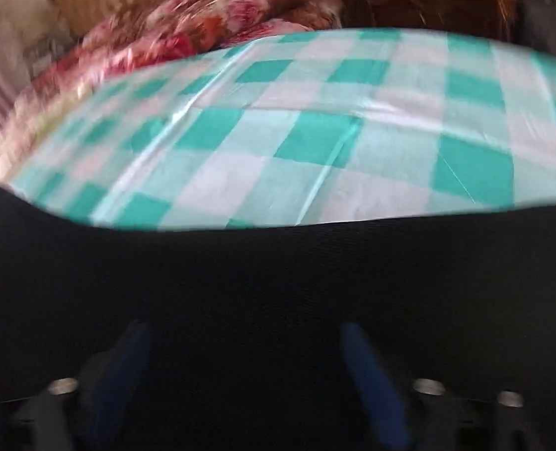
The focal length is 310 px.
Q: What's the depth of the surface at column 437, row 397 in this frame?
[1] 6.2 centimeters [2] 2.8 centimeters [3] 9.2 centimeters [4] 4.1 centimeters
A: 1
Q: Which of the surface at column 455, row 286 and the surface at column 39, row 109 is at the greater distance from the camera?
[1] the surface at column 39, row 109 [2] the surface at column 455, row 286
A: 1
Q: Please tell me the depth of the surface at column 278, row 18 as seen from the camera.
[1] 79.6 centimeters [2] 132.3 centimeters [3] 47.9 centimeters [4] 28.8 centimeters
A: 1
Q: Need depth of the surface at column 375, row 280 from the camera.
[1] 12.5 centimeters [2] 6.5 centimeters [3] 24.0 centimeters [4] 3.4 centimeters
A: 1
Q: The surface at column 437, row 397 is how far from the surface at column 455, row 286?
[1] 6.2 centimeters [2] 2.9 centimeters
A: 1
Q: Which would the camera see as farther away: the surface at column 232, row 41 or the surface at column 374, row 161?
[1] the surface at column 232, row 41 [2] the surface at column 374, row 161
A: 1
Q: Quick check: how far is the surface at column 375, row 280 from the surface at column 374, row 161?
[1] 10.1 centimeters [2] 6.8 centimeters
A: 1
